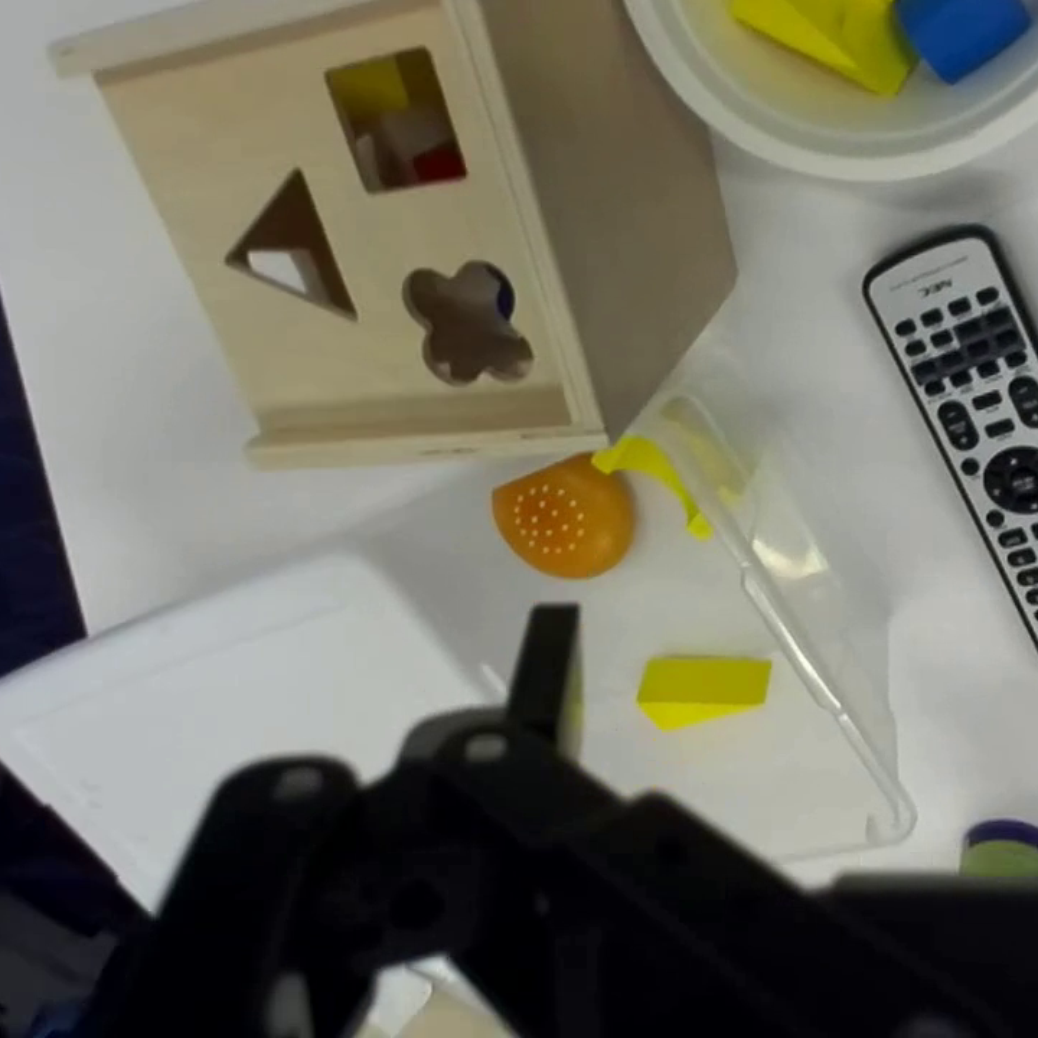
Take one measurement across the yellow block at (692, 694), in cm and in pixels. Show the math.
Actual size ≈ 6.7 cm
Edges: (637, 694), (767, 694)
Size in pixels = 767 - 637 = 130 px
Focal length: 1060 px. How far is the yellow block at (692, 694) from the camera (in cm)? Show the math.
Depth = focal length · actual size / size in pixels = 1060 · 6.7 / 130 = 54.6 cm
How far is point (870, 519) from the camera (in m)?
0.466
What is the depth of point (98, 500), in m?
0.633
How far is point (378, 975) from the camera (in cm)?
11.6
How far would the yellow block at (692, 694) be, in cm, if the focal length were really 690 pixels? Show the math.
Depth = focal length · actual size / size in pixels = 690 · 6.7 / 130 = 35.6 cm
